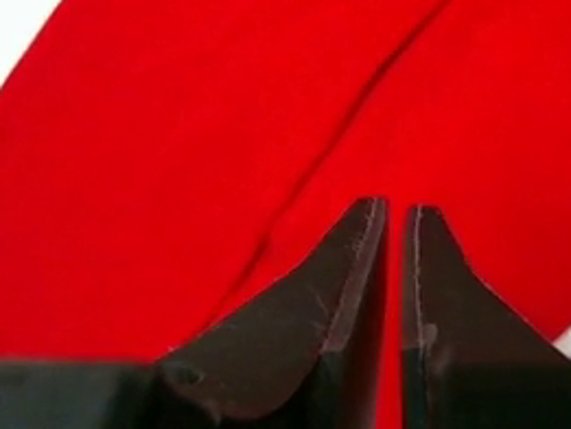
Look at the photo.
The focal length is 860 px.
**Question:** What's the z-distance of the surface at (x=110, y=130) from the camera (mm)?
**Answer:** 349 millimeters

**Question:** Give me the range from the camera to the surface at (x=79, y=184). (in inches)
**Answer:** 14.1 inches

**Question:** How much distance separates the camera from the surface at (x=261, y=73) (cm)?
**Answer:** 31.3 centimeters

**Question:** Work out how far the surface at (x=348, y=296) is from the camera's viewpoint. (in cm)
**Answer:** 11.1 centimeters

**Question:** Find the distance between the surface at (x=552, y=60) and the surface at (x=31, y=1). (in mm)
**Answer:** 222 millimeters

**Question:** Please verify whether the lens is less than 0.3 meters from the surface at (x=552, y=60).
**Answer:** yes

